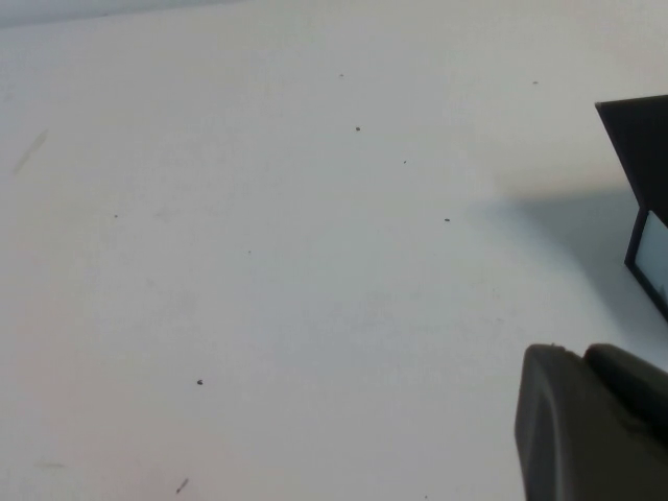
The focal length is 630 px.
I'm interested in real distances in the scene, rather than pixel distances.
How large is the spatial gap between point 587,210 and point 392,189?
11.0cm

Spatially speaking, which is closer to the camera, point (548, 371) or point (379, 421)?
point (548, 371)

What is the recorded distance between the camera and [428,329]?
0.982ft

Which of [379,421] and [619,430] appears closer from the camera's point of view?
[619,430]

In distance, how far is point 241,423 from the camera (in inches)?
10.77

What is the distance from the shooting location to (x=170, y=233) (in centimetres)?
38.0

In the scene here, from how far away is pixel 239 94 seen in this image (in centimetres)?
50.0

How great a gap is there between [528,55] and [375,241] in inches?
9.34

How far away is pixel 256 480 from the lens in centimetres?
25.3

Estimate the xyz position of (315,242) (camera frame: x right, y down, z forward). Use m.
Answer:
(-0.008, -0.009, 0.357)

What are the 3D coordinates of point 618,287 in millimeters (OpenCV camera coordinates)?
(138, 14, 304)

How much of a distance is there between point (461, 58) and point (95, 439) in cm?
38.3

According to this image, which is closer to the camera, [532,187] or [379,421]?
[379,421]

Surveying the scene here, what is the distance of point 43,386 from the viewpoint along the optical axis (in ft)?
0.994

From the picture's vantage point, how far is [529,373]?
0.106 metres

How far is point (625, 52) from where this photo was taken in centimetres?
47.1

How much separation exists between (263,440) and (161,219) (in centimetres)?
17.8

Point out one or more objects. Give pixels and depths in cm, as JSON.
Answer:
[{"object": "case", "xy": [642, 158], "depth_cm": 28.3}]
